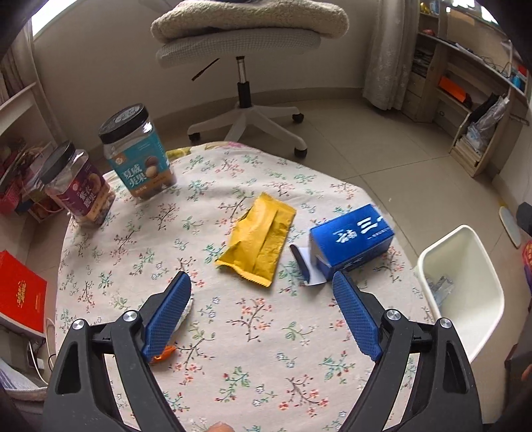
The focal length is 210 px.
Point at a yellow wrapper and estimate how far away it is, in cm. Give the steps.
Pixel: (259, 234)
Endpoints: (235, 226), (281, 248)
Apparent size = sqrt((281 - 235)**2 + (248 - 226)**2) = 51 px
Physical size ~ 6.9 cm
Distance from the camera = focal length * physical size / apparent size = 210 * 6.9 / 51 = 28.4 cm
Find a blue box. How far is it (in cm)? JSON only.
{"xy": [351, 239], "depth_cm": 22.9}
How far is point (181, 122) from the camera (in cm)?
106.1
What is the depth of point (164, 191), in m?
0.35
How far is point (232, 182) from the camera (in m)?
0.35
